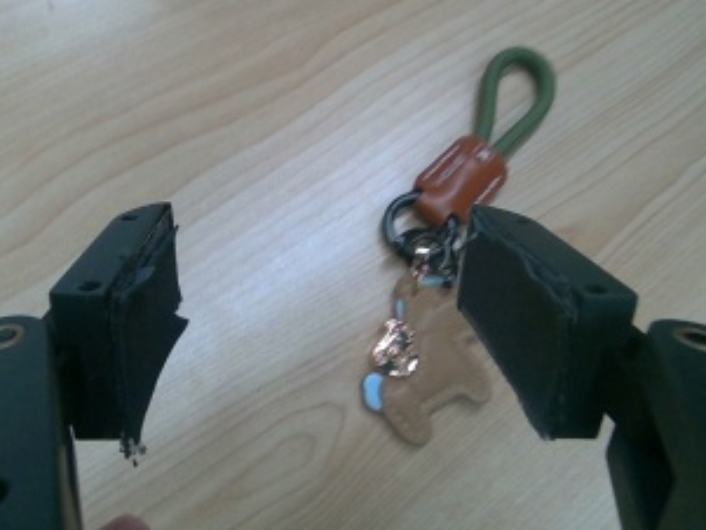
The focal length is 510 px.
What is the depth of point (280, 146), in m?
0.206
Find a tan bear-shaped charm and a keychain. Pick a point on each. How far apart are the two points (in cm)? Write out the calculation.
Tan bear-shaped charm: at (428, 336), depth ~ 17.4 cm
Keychain: at (428, 371), depth ~ 17.1 cm
Offset in the image plane ~ 1.1 cm
Depth offset = 17.4 - 17.1 = 0.3 cm
Distance = sqrt(offset in the image plane**2 + depth offset**2) = sqrt(1.1**2 + 0.3**2) = 1.1 cm
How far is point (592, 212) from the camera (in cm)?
20.5
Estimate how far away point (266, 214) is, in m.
0.193
